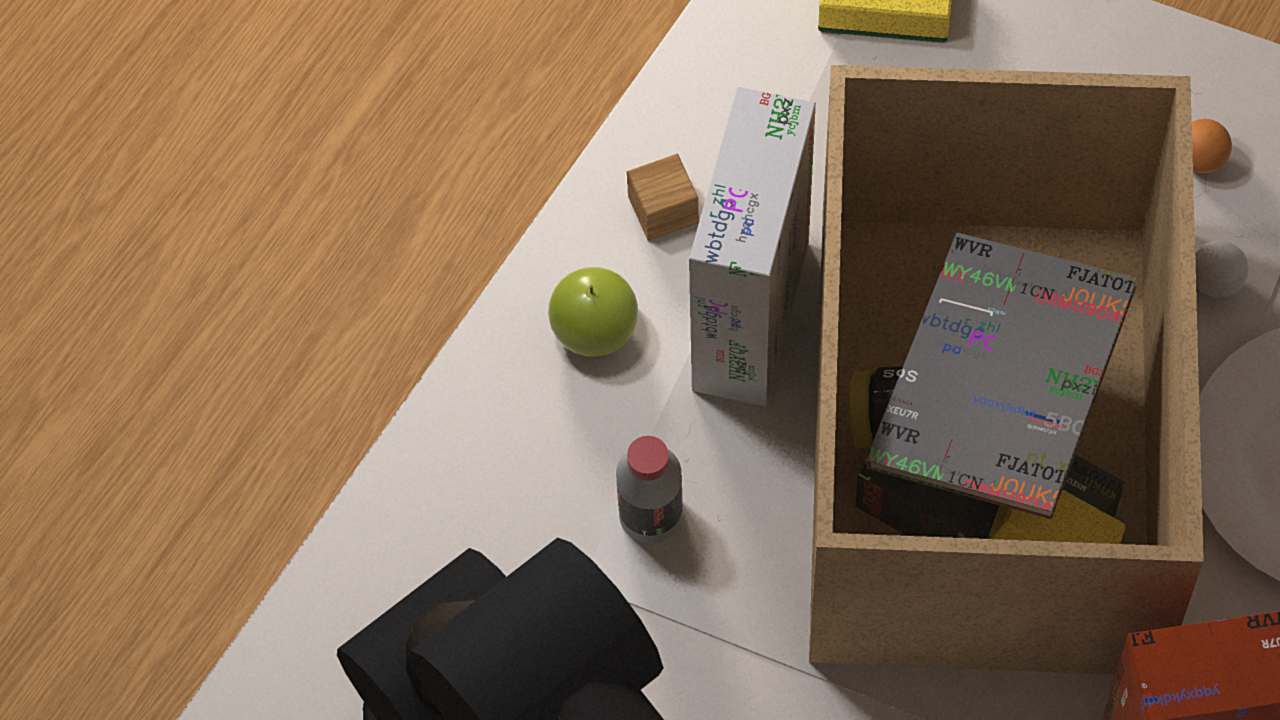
**Question:** I want to know how far the box at (751,245) is from the block at (663,197).
[A] 0.40m
[B] 0.13m
[C] 0.23m
**Answer:** C

**Question:** What is the distance between the camera and the bottle at (649,491)?
[A] 4.34m
[B] 2.35m
**Answer:** B

**Question:** How distant is the bottle at (649,491) from the point at (915,168)?
[A] 0.16m
[B] 1.39m
[C] 0.33m
[D] 0.68m
**Answer:** C

**Question:** Camera distance of the ball at (1220,269)?
[A] 3.94m
[B] 1.54m
[C] 2.47m
**Answer:** C

**Question:** What's the distance from my viewpoint to the block at (663,197)?
[A] 2.51m
[B] 5.09m
**Answer:** A

**Question:** Camera distance of the box at (751,245)?
[A] 2.29m
[B] 4.98m
**Answer:** A

